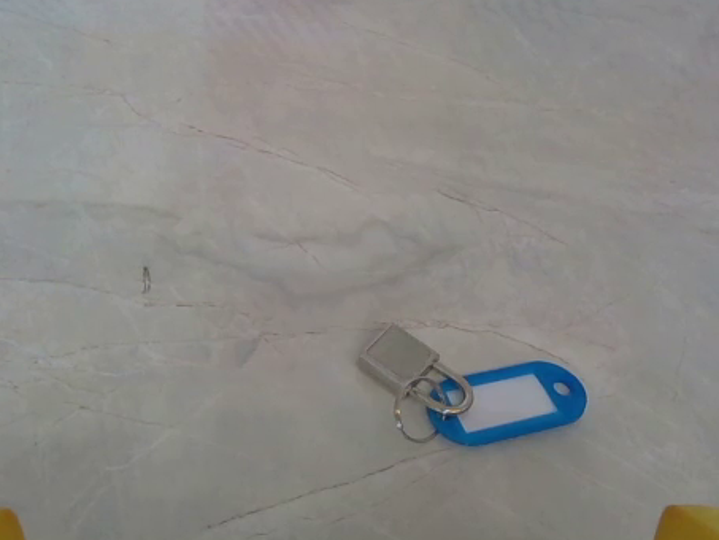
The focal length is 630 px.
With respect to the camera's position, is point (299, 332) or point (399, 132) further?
point (399, 132)

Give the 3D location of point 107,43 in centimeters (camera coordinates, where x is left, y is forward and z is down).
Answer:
(11.5, 28.3, -10.3)

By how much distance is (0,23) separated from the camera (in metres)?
0.283

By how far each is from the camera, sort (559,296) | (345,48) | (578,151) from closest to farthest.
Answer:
(559,296) → (578,151) → (345,48)

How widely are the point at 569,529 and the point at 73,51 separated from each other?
0.270m

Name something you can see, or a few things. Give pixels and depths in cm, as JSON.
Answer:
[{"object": "blue key tag", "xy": [508, 402], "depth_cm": 18.1}]

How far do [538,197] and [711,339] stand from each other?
0.080 m

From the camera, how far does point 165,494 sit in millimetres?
149

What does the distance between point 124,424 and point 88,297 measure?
0.152ft

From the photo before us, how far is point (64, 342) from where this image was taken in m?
0.174

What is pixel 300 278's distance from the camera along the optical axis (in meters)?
0.203

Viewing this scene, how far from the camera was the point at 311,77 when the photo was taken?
0.940ft

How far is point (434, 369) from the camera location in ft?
0.604

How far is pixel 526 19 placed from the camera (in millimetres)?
354

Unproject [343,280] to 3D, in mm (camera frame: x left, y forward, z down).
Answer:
(5, 206, 4)

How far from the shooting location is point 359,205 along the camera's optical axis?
0.760 feet

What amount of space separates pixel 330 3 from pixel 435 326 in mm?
215

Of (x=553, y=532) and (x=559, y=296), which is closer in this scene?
(x=553, y=532)
